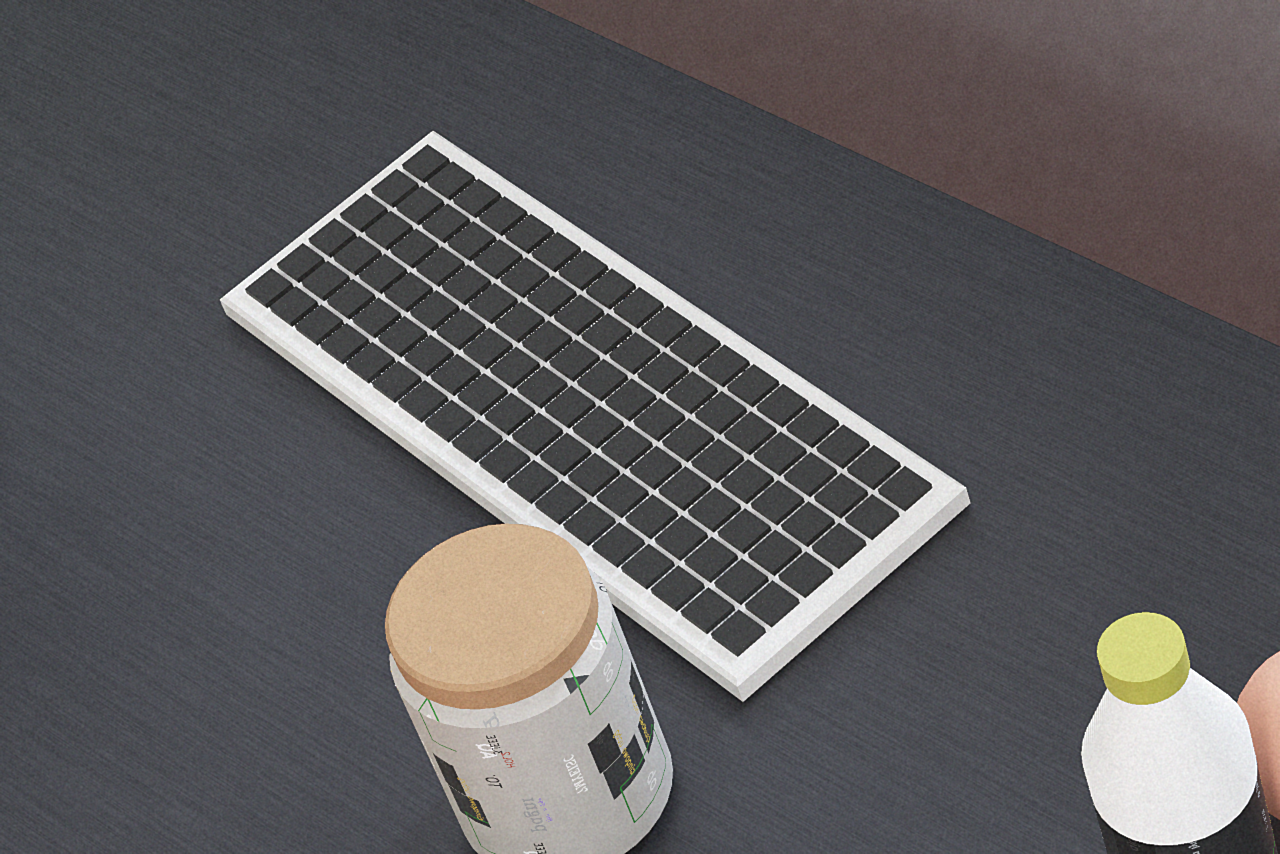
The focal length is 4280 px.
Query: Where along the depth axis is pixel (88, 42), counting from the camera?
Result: 2.10 m
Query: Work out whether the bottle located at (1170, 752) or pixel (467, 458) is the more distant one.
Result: Pixel (467, 458)
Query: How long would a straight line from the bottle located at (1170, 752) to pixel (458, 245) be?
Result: 0.55 m
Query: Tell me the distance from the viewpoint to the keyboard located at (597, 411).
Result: 1.83 m
